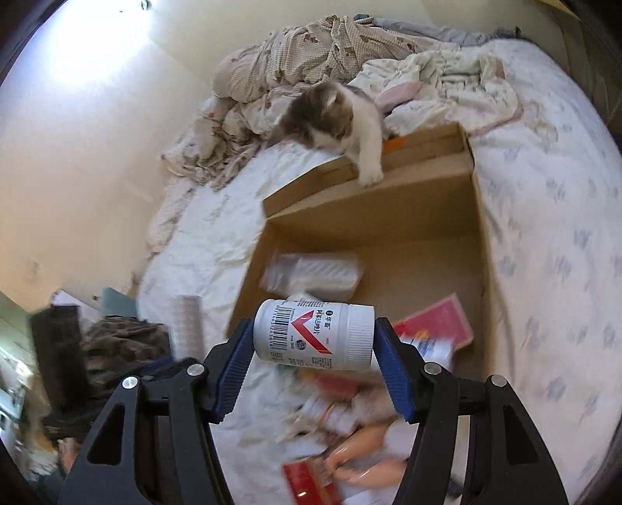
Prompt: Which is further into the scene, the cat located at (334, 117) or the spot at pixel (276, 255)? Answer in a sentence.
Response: Of the cat located at (334, 117) and the spot at pixel (276, 255), the one sitting further away is the spot at pixel (276, 255).

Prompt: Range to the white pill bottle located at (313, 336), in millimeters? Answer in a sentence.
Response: The picture puts the white pill bottle located at (313, 336) at a depth of 105 mm.

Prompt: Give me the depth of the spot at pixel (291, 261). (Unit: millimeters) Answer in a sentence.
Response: The range from the camera to the spot at pixel (291, 261) is 324 mm.

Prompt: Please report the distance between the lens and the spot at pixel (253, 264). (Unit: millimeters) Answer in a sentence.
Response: The depth of the spot at pixel (253, 264) is 313 mm.

